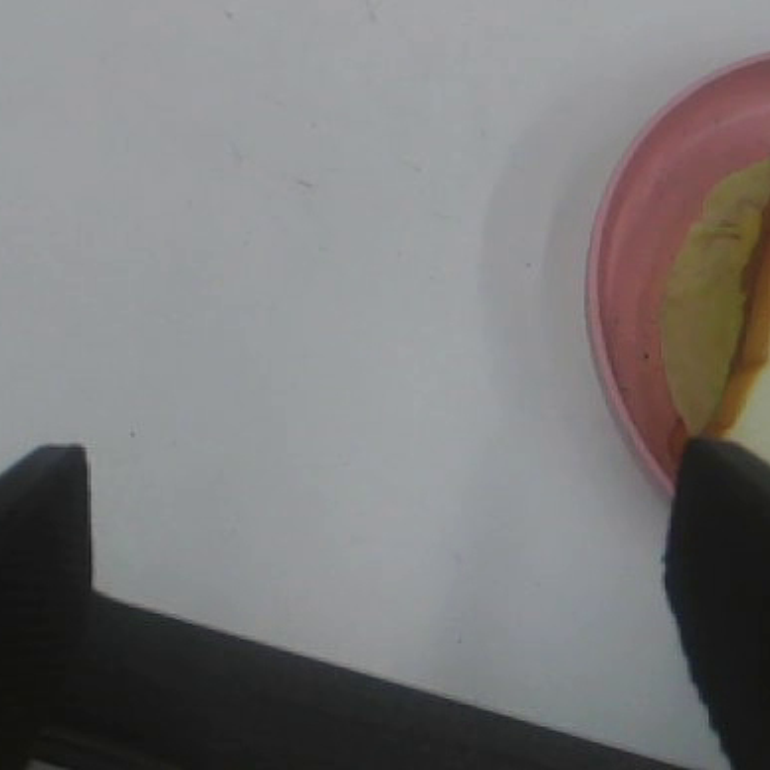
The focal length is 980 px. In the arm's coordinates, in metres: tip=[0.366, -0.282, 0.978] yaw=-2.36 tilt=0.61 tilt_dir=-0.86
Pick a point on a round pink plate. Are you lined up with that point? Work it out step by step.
Round pink plate: at (620, 214)
Spot straight below the gripper: (335, 506)
Gap right in the image: about 0.107 m
Gap up in the image: about 0.106 m
Image right, in the arm's axes = (cos(yaw), sin(yaw)) = (cos(-2.36), sin(-2.36)) = (-0.710, -0.704)
Image up, in the arm's axes = (-sin(yaw), cos(yaw)) = (0.704, -0.710)
Move = gap right * image right + gap up * image up = 0.107 * (-0.710, -0.704) + 0.106 * (0.704, -0.710) = (-0.001, -0.151) m
New position = tip + move = (0.366, -0.282) + (-0.001, -0.151) = (0.365, -0.433) m
Distance to move = sqrt((-0.001)^2 + (-0.151)^2) = 0.151 m
Lined up (within 0.02 m)? 0.151 >= 0.02, so no
